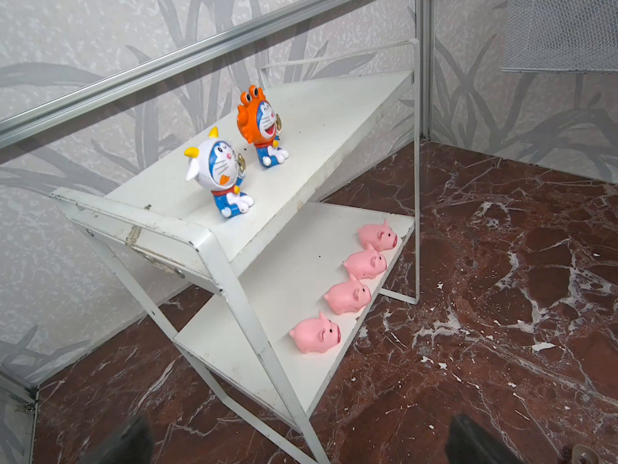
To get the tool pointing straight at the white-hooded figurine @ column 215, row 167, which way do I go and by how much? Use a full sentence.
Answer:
Relative to where the gripper currently aims, the white-hooded figurine @ column 215, row 167 lies 4.5 cm left and 5.4 cm up.
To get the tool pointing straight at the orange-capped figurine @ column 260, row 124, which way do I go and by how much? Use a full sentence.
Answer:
Relative to where the gripper currently aims, the orange-capped figurine @ column 260, row 124 lies 2.4 cm left and 7.2 cm up.
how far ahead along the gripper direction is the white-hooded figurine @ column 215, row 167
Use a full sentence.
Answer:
Only counting the approach direction, the white-hooded figurine @ column 215, row 167 is forward of the fingertip plane by 11.3 cm.
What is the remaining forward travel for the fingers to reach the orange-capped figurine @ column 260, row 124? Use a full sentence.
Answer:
The orange-capped figurine @ column 260, row 124 lies ahead of the gripper tips, along the gripper axis, by 16.4 cm.
